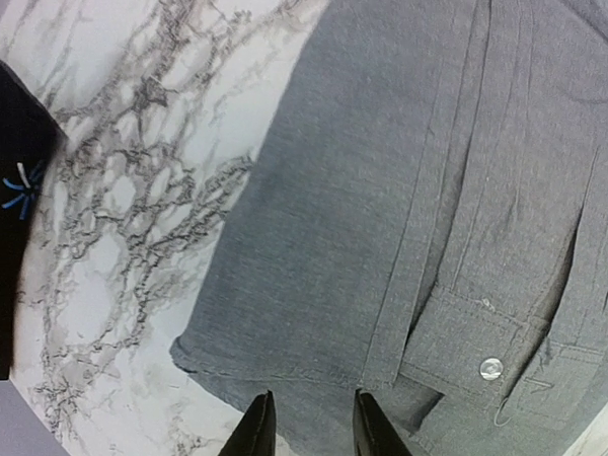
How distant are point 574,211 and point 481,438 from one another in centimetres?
13.7

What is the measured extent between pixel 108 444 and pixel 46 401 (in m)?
0.092

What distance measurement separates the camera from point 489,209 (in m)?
0.149

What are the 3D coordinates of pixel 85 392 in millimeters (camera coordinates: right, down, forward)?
(-185, 138, 226)

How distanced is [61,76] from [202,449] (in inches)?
12.04

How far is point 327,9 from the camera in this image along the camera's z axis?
6.31 inches

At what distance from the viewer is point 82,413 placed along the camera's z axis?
231mm

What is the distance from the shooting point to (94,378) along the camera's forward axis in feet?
0.722

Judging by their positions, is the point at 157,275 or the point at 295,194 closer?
the point at 295,194

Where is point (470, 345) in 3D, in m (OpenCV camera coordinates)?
(0.086, 0.060, 0.154)

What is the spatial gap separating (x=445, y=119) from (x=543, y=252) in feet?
0.276

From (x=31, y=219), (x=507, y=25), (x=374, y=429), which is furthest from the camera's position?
(x=31, y=219)

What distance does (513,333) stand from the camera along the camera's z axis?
0.149 m

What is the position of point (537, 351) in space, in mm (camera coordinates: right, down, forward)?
(125, 66, 145)

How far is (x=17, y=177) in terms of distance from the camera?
188 millimetres

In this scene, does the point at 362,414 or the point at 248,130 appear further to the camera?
the point at 248,130

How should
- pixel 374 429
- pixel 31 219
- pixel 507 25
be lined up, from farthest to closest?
pixel 31 219 → pixel 507 25 → pixel 374 429

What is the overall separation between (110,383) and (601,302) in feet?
1.085

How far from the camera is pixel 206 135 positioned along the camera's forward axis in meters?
0.181

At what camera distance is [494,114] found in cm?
14.5

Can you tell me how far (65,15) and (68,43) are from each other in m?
0.037

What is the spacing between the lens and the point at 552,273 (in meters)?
0.142

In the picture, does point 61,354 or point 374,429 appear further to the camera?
point 61,354
